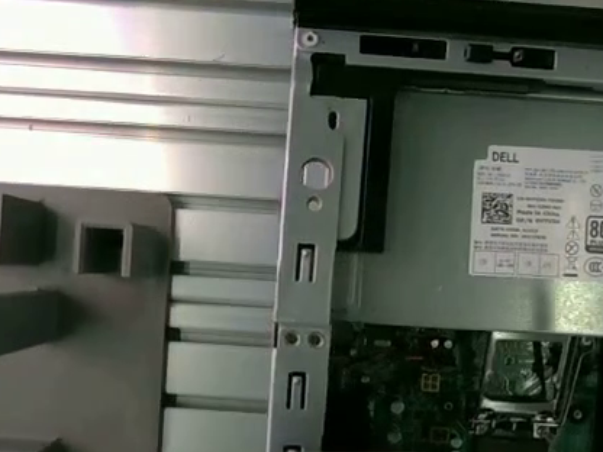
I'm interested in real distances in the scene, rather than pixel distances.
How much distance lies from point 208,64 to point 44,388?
216 mm

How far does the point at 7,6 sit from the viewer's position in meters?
0.36

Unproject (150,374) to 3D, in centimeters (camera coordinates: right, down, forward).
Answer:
(-8.9, 8.8, 33.6)

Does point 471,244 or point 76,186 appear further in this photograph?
point 76,186

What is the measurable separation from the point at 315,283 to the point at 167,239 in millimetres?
191

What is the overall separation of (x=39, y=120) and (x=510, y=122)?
0.28m

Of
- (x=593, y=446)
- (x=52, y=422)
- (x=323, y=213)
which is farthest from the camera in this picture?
(x=52, y=422)

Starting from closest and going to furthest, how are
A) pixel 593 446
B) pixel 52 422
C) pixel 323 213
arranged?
1. pixel 323 213
2. pixel 593 446
3. pixel 52 422

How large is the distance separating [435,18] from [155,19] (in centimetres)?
22.8

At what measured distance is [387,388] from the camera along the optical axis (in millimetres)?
321

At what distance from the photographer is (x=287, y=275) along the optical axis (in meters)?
0.17

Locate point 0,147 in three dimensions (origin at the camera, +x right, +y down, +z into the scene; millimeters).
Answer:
(-180, -47, 353)

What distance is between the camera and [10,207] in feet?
1.02

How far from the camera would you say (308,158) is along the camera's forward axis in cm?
17.2

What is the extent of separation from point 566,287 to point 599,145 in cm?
4.8

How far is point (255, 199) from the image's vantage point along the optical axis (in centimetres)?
34.7

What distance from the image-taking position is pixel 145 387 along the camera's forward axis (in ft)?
1.10

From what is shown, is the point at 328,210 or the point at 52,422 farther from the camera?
the point at 52,422

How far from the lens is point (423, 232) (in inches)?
7.26

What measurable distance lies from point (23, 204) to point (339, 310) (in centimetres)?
22.1

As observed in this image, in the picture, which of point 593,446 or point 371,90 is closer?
point 371,90

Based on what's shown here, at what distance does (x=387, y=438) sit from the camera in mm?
310

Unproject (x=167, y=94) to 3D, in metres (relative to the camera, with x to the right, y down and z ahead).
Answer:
(-0.080, -0.078, 0.352)
